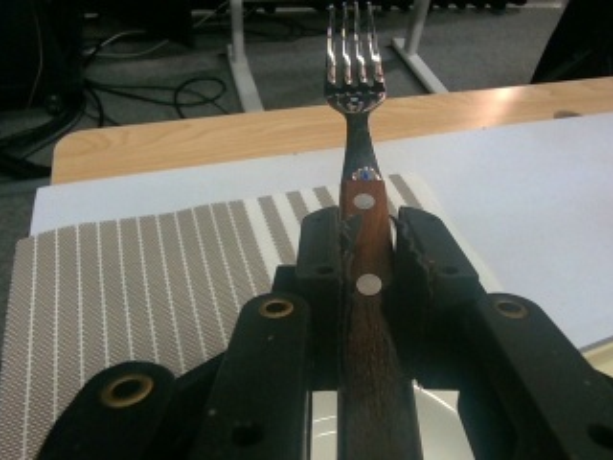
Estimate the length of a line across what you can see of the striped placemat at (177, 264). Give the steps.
Physical span ≈ 22.5 cm
Opposite edges: (2, 362), (315, 188)
Apparent span = sqrt((315 - 2)^2 + (362 - 188)^2) = 358 px
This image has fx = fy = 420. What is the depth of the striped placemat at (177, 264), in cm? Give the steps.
Distance = focal length * physical span / apparent span = 420 * 22.5 / 358 = 26.4 cm
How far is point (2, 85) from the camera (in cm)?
113.8
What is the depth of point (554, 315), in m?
0.28
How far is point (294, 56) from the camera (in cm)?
170.1
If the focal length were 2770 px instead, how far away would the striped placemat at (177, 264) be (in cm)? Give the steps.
Distance = focal length * physical span / apparent span = 2770 * 22.5 / 358 = 174.1 cm
